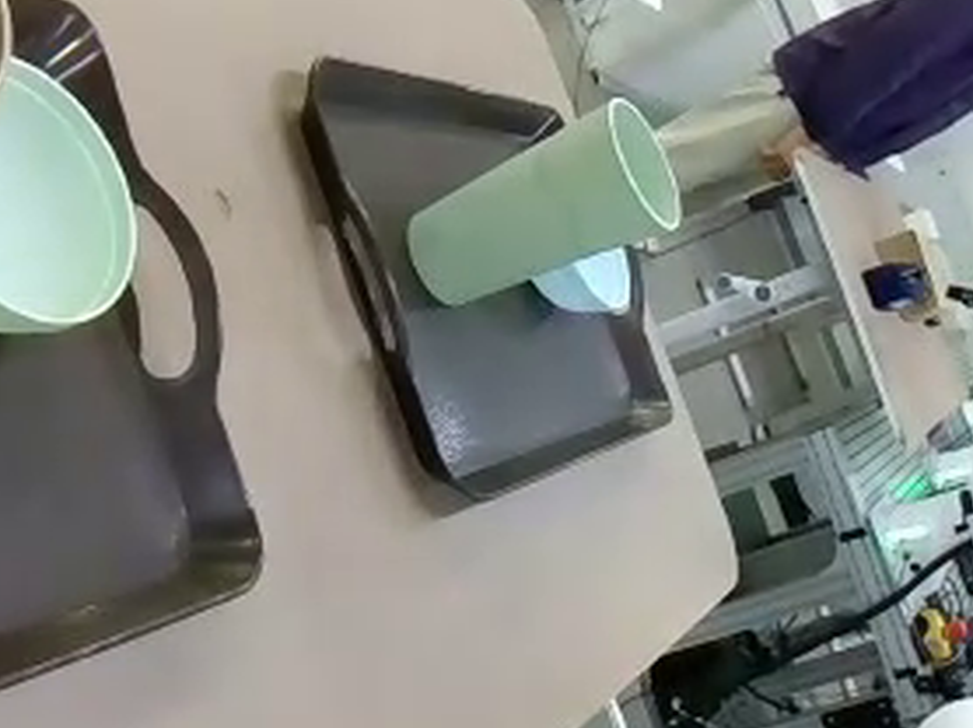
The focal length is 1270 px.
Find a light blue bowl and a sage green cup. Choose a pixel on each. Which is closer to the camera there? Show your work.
Light blue bowl: pixel (5, 222), depth ≈ 46.8 cm
Sage green cup: pixel (589, 187), depth ≈ 73.4 cm
Comparison: 46.8 < 73.4
Closer to the camera: light blue bowl
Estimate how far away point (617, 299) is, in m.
0.942
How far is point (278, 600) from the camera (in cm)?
58.9
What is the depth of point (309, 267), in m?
0.705
